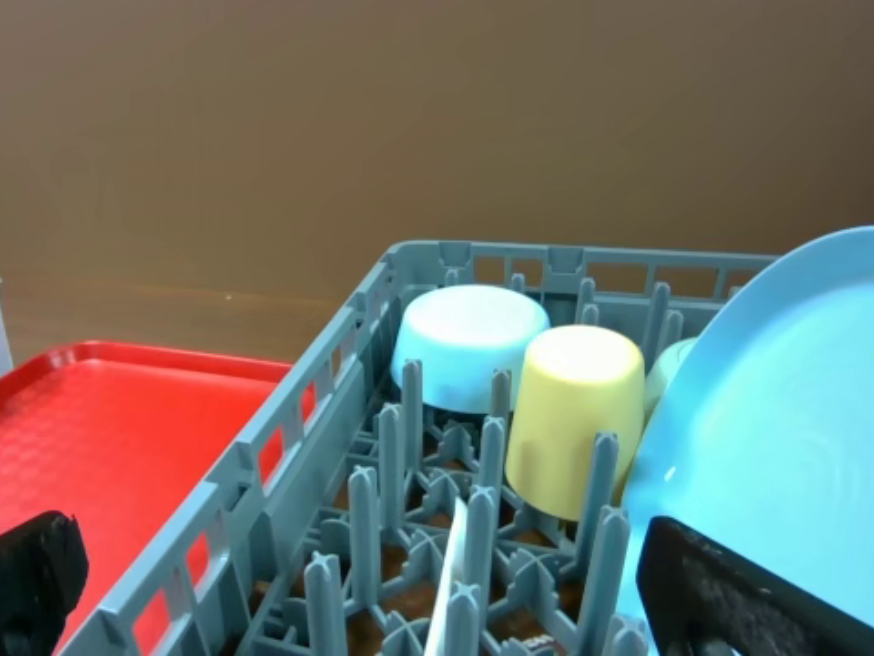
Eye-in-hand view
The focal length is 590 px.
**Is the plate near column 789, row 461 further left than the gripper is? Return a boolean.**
False

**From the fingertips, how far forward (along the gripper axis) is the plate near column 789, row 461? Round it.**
0.11 meters.

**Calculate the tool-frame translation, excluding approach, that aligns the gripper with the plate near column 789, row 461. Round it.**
Right: 0.17 meters and down: 0.07 meters.

